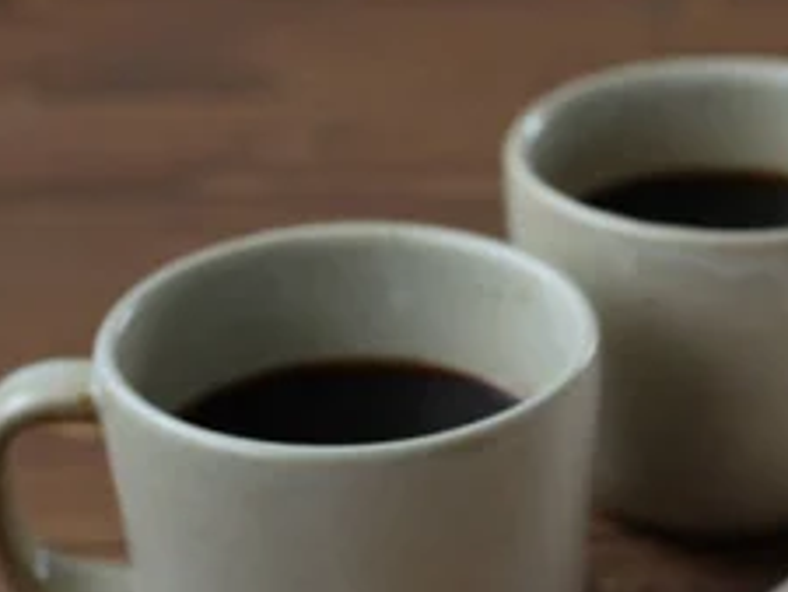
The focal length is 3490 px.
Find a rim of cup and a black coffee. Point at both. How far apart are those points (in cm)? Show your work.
Rim of cup: pixel (348, 236), depth ≈ 63.4 cm
Black coffee: pixel (348, 401), depth ≈ 62.6 cm
Offset across the image ≈ 3.0 cm
Depth offset = 63.4 - 62.6 = 0.8 cm
Distance = √(offset across the image² + depth offset²) = √(3.0² + 0.8²) = 3.1 cm
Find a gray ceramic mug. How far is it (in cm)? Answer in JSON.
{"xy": [327, 527], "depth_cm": 57.5}
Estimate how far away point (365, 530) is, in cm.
57.7
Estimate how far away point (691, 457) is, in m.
0.662
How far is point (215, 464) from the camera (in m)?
0.571
